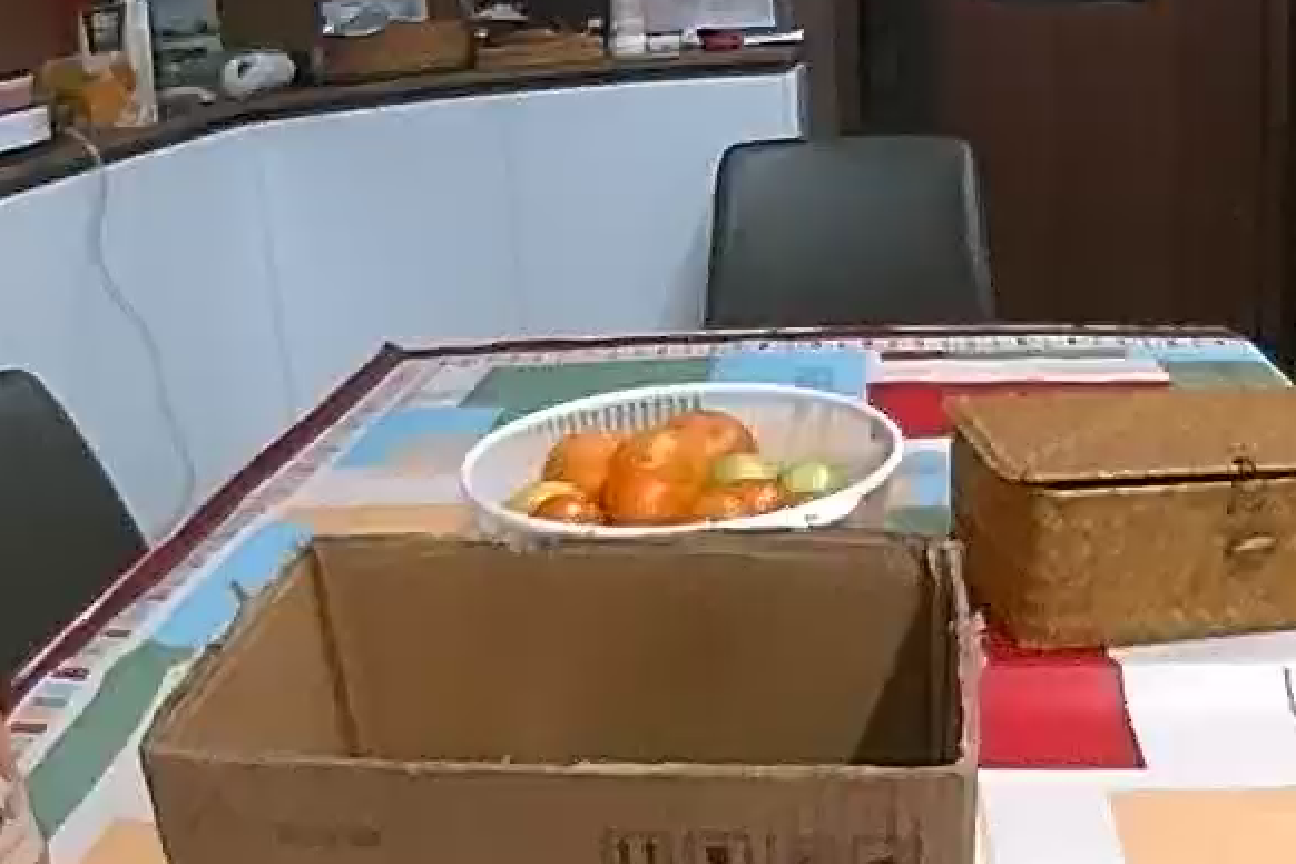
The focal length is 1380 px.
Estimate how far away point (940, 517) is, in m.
0.884
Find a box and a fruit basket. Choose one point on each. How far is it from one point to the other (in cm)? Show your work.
Box: pixel (540, 842), depth ≈ 35.6 cm
Fruit basket: pixel (798, 421), depth ≈ 89.4 cm
Offset across the image ≈ 21.3 cm
Depth offset = 89.4 − 35.6 = 53.8 cm
Total distance = √(offset across the image² + depth offset²) = √(21.3² + 53.8²) = 57.9 cm
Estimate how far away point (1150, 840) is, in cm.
54.9
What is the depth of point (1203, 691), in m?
0.658
